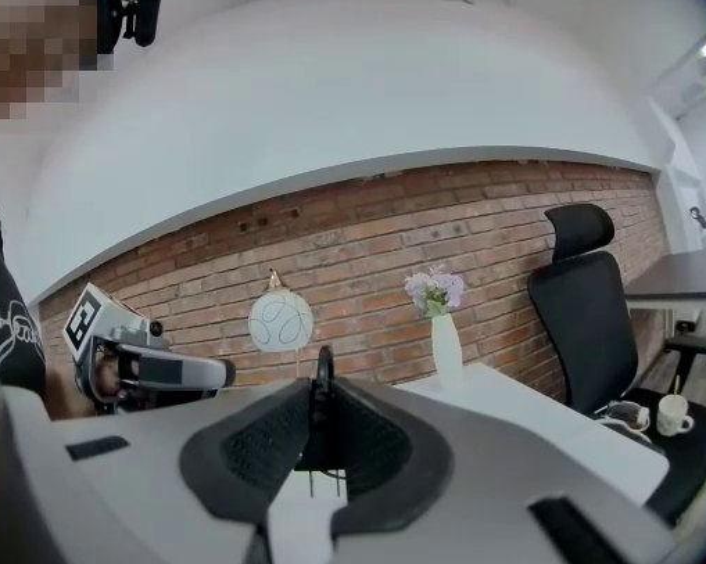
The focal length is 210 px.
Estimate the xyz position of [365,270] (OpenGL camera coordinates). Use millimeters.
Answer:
(41, 36, -680)

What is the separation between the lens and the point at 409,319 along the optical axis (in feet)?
2.214

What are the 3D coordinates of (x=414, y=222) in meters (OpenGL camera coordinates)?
(0.209, 0.200, -0.695)

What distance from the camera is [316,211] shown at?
687 mm

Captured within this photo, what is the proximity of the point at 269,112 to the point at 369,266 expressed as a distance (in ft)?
2.043

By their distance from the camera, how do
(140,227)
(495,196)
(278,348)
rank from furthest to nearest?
(495,196), (140,227), (278,348)

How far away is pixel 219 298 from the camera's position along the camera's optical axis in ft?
2.166

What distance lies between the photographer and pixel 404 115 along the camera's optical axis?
56.6cm

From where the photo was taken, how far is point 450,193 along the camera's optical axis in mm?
705

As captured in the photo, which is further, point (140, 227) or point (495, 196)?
point (495, 196)

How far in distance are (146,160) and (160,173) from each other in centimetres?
14.7

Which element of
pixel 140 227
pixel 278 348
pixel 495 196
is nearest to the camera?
pixel 278 348

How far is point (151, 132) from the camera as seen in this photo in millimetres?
528

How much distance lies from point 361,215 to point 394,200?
129 mm

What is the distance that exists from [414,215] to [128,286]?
1.269m

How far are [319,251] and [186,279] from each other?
1.771 feet

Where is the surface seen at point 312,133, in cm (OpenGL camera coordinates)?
(-11.1, 45.4, -54.9)

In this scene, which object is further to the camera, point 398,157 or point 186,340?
point 186,340

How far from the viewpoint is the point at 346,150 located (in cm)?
55.2

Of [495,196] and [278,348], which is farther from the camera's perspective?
[495,196]

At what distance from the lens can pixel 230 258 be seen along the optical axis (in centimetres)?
67.0

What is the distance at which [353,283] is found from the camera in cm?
67.7

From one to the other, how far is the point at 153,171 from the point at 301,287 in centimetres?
74.7
